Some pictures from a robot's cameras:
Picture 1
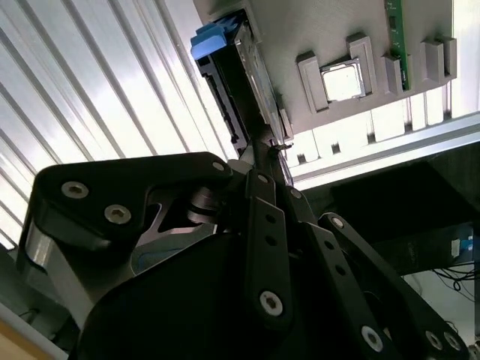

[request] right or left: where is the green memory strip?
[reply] right
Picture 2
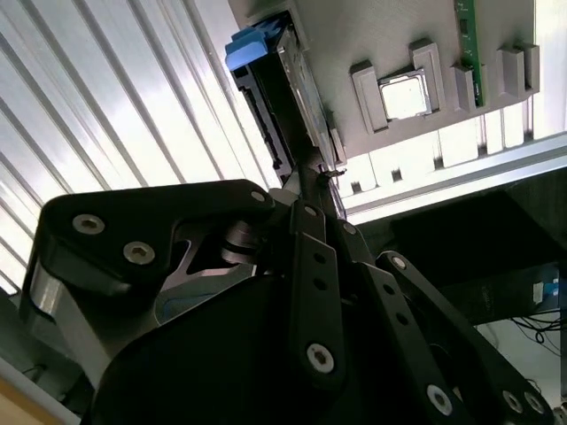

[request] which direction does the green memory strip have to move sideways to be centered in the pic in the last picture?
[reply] left
